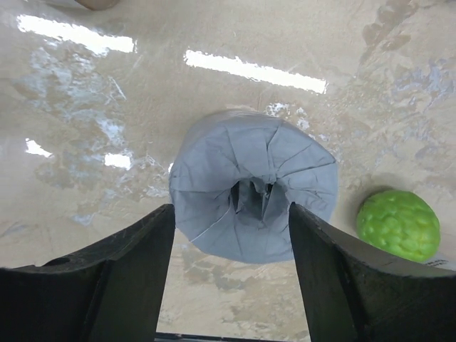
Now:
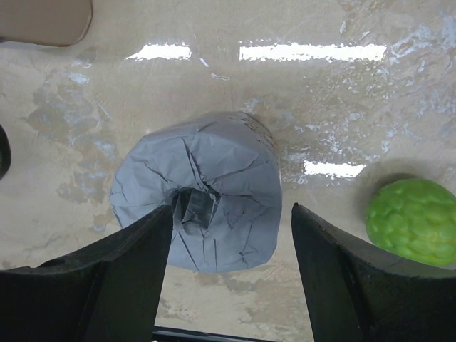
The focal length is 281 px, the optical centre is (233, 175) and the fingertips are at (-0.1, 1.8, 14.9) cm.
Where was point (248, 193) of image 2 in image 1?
[313, 189]
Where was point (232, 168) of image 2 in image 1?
[303, 164]
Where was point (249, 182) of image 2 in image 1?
[316, 178]
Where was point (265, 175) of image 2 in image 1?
[330, 174]
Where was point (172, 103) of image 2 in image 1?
[198, 94]
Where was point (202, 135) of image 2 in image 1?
[283, 130]
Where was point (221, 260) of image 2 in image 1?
[268, 251]
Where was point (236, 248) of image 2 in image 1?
[285, 240]
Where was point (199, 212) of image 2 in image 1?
[246, 204]
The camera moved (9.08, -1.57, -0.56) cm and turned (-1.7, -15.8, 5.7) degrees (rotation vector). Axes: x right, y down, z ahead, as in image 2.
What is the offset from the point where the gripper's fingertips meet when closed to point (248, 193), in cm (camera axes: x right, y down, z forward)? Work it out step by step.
Same point in image 1: (313, 189)
Lens distortion: small
Without the rotation = (313, 189) rotated by (1.7, 15.8, -5.7) degrees = (407, 169)
Parallax in x = 407 − 248 = 159 px
Pixels from centre = 407 − 233 = 174 px
Depth = (focal length × move right − pixels from centre × move ahead) ÷ parallax = (281 × 9.08 − 174 × (-0.56)) ÷ 159 = (2551.48 − (-97.44)) ÷ 159 = 2648.92 ÷ 159 = 16.7 cm
Right of the camera = (x − centre x) × depth ÷ focal length = (248 − 233) × 16.7 ÷ 281 = 0.9 cm
Down from the camera = (y − centre y) × depth ÷ focal length = (193 − 175) × 16.7 ÷ 281 = 1.1 cm
From the fingertips = (right, down, depth) − fingertips = (0.9, 1.1, 16.7) − (-0.1, 1.8, 14.9) = (1.0, -0.7, 1.8) cm
Between the fingers? no
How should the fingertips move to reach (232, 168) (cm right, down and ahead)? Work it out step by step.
Same point in image 1: (303, 164)
Lens distortion: small
Without the rotation = (303, 164) rotated by (1.7, 15.8, -5.7) degrees = (392, 142)
Parallax in x = 392 − 232 = 160 px
Pixels from centre = 392 − 233 = 159 px
Depth = (focal length × move right − pixels from centre × move ahead) ÷ parallax = (281 × 9.08 − 159 × (-0.56)) ÷ 160 = (2551.48 − (-89.04)) ÷ 160 = 2640.52 ÷ 160 = 16.5 cm
Right of the camera = (x − centre x) × depth ÷ focal length = (232 − 233) × 16.5 ÷ 281 = -0.1 cm
Down from the camera = (y − centre y) × depth ÷ focal length = (168 − 175) × 16.5 ÷ 281 = -0.4 cm
From the fingertips = (right, down, depth) − fingertips = (-0.1, -0.4, 16.5) − (-0.1, 1.8, 14.9) = (0.0, -2.2, 1.6) cm
Between the fingers? no
